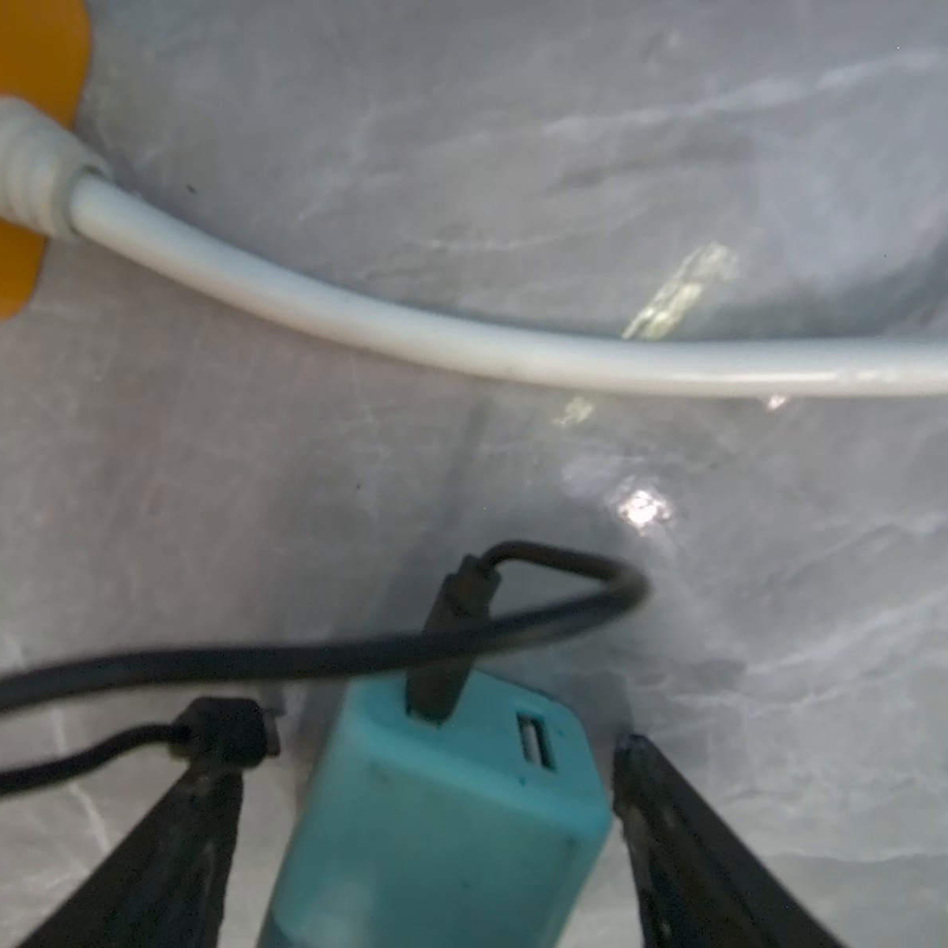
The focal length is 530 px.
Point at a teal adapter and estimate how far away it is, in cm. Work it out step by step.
Pixel: (453, 824)
Opposite edges: (304, 809), (609, 809)
Apparent span = 609 − 304 = 305 px
Actual span ≈ 4.1 cm
Distance from the camera = focal length × actual span ÷ apparent span = 530 × 4.1 ÷ 305 = 7.1 cm
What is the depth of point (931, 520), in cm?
8.5
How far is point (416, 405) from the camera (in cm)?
8.4
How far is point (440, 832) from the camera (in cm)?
7.1
